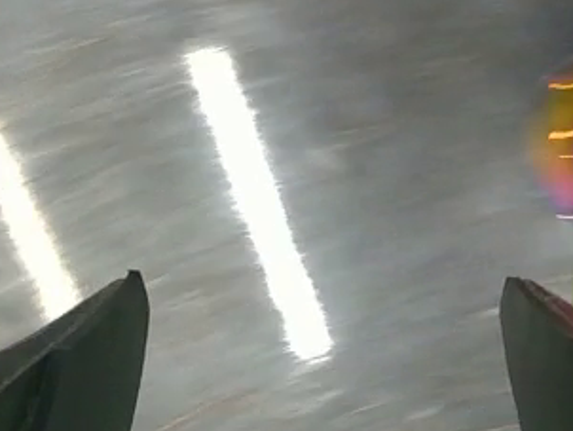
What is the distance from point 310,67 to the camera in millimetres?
199

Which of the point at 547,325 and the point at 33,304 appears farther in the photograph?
the point at 33,304

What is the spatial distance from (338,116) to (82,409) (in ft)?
0.373

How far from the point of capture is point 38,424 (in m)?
0.097

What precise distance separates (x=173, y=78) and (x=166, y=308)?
0.074 m

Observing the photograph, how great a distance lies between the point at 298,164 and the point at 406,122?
3.3 cm

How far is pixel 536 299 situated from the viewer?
12.7cm

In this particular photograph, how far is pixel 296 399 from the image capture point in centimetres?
24.1

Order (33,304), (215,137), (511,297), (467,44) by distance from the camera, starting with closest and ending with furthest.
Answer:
(511,297) → (467,44) → (215,137) → (33,304)

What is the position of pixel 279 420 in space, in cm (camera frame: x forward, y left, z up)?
(24.6, 0.2, -6.7)

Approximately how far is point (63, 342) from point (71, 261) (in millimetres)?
135

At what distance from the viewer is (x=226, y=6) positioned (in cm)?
19.8

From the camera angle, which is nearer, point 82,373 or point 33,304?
point 82,373

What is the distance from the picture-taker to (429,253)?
0.691ft

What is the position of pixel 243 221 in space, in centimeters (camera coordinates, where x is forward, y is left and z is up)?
(22.1, 1.2, -0.2)

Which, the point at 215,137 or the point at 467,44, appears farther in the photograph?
the point at 215,137

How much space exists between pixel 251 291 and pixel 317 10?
87 mm

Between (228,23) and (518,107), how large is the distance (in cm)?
8.0

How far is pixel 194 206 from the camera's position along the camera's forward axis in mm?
223

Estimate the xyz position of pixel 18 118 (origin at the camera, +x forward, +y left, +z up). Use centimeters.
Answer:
(22.6, 8.0, 2.9)

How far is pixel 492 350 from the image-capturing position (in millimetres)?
218

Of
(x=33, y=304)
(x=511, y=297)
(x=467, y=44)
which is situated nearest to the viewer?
(x=511, y=297)

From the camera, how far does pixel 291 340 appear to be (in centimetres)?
23.3
